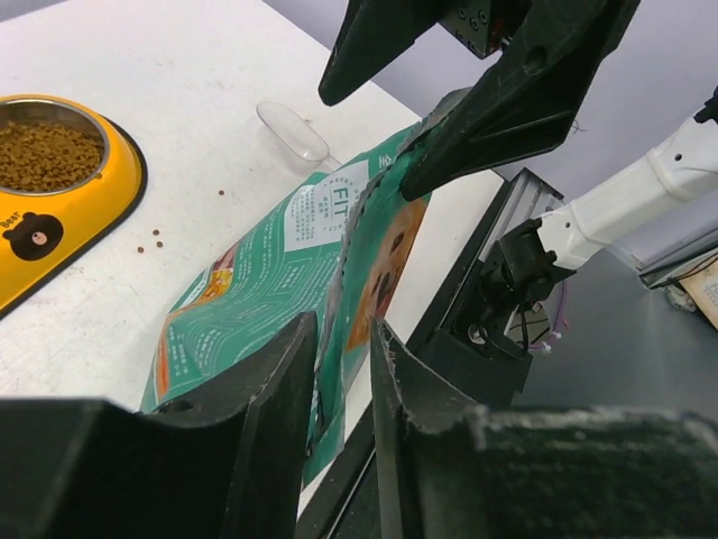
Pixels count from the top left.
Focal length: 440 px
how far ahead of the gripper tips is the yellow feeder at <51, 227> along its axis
Around 23.7 cm to go.
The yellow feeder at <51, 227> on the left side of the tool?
yes
